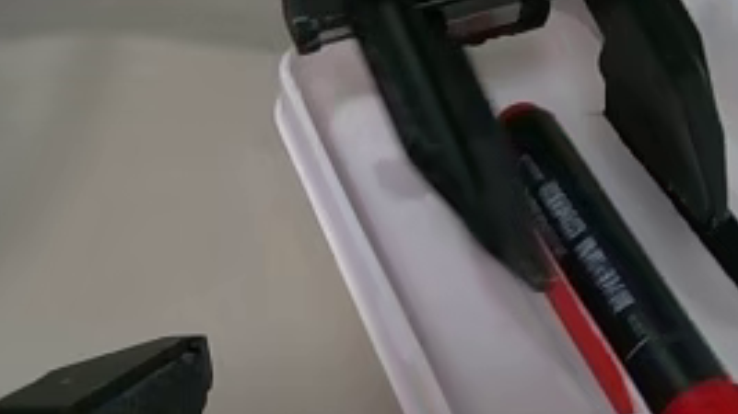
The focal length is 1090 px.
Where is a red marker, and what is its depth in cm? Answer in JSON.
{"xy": [706, 412], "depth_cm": 20.8}
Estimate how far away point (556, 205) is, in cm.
24.6
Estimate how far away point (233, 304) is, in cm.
23.6
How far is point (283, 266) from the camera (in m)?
0.245
